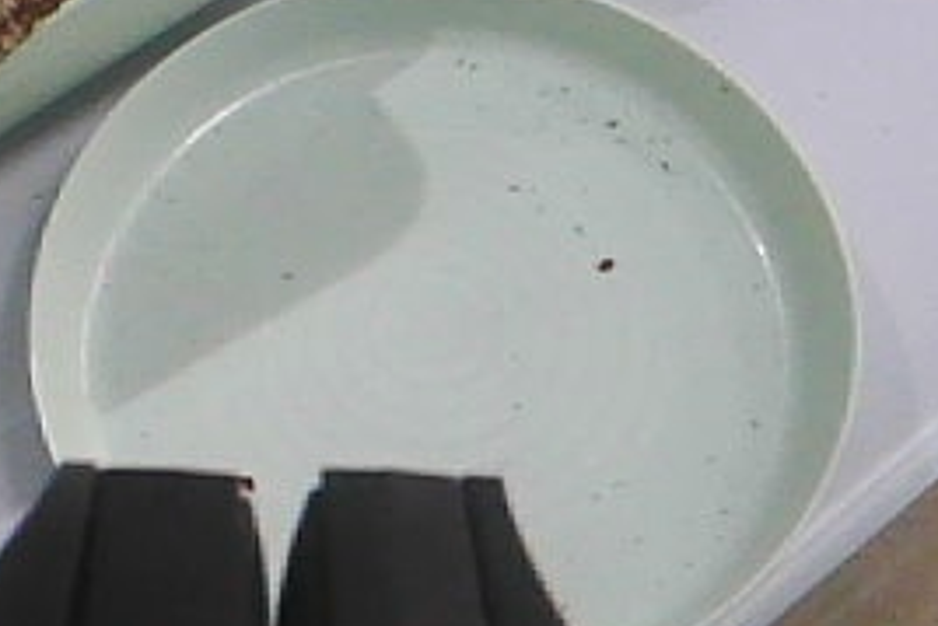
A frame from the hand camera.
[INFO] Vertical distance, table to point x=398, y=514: 26 centimetres
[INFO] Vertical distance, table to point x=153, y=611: 27 centimetres
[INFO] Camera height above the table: 36 centimetres
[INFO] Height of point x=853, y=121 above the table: 0 centimetres
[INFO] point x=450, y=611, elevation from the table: 27 centimetres
